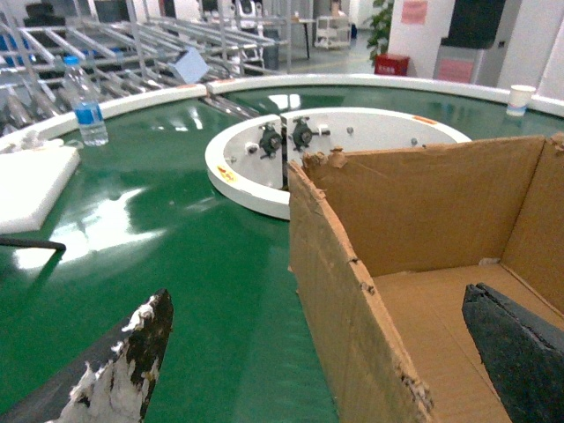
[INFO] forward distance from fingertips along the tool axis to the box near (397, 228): 0.309 m.
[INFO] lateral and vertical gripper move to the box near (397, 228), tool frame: Right: 0.129 m and down: 0.171 m.
